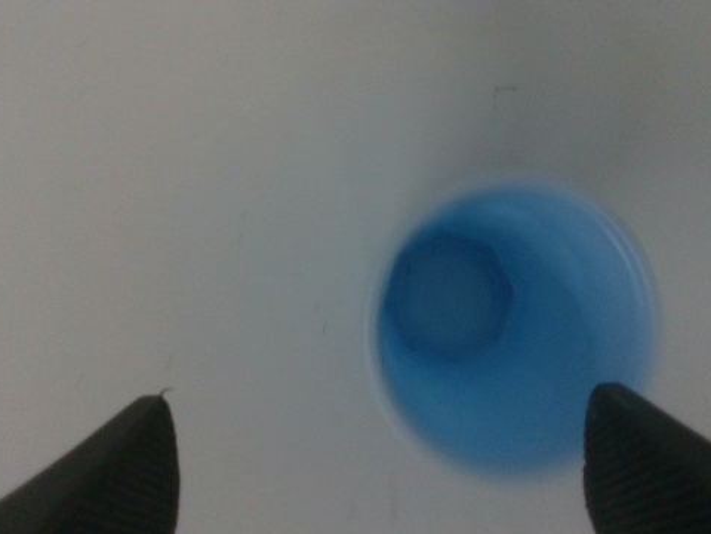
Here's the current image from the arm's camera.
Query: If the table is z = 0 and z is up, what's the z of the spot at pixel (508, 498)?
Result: 0.000 metres.
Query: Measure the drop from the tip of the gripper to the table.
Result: 0.114 metres.
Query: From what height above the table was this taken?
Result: 0.231 metres.
